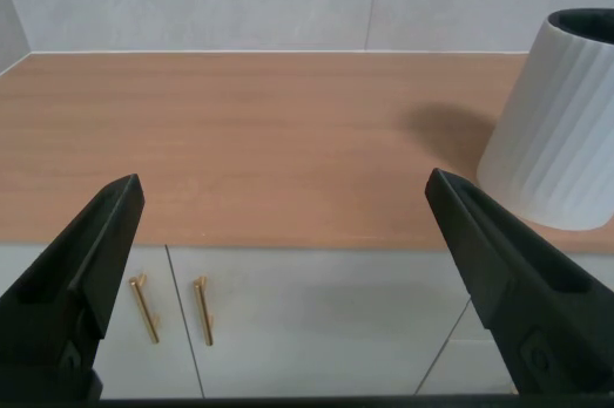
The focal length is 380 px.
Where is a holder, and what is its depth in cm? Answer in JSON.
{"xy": [577, 126], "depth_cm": 35.5}
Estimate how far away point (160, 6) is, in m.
0.807
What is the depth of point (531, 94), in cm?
38.5
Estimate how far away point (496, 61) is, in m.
0.823
